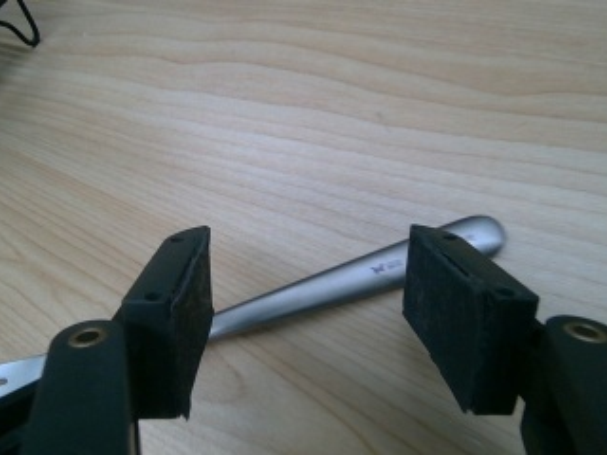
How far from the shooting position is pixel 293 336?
0.120 metres

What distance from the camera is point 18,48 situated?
216mm

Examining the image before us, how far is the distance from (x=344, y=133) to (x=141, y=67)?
0.350 feet

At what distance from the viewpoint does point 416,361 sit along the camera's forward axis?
111 mm

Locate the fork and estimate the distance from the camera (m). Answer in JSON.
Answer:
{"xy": [329, 283], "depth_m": 0.119}

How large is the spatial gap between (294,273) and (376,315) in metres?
0.027

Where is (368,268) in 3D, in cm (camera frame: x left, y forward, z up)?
(-1.8, 11.9, -1.2)

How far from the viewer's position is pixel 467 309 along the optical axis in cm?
7.2

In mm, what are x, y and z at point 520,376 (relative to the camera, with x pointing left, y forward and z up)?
(-35, 70, -24)

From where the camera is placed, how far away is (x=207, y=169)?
0.502 feet

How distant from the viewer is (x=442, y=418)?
0.343ft

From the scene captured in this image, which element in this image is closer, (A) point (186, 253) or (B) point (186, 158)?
(A) point (186, 253)

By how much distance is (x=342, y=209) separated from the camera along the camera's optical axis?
0.445ft

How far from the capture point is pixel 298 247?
13.2 centimetres

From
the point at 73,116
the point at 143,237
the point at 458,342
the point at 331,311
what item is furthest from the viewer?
the point at 73,116

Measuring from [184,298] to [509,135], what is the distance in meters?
0.116

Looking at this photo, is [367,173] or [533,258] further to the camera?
[367,173]

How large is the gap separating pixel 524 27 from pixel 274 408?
6.21 inches
